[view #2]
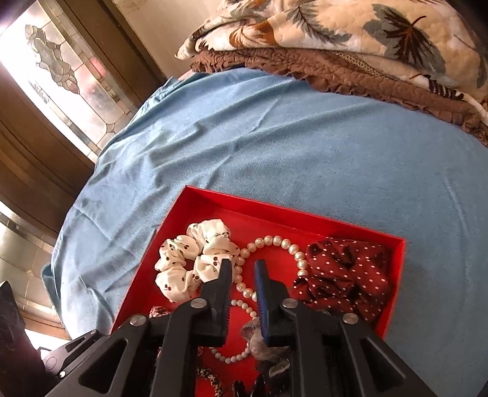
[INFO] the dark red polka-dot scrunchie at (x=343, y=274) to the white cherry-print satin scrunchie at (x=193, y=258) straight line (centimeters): 13.7
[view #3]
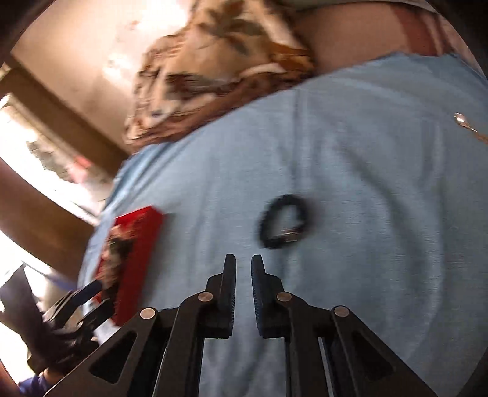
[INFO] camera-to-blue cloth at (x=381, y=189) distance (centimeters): 13.3
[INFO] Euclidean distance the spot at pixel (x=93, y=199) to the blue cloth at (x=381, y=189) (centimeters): 143.1
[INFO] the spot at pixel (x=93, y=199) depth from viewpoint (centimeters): 99.0
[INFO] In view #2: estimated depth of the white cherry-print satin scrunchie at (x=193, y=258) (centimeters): 18.3
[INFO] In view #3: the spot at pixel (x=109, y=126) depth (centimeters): 103.5
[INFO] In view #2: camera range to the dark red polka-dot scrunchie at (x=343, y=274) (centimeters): 12.1
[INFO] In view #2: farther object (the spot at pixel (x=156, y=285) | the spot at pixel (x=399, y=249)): spot at pixel (x=156, y=285)
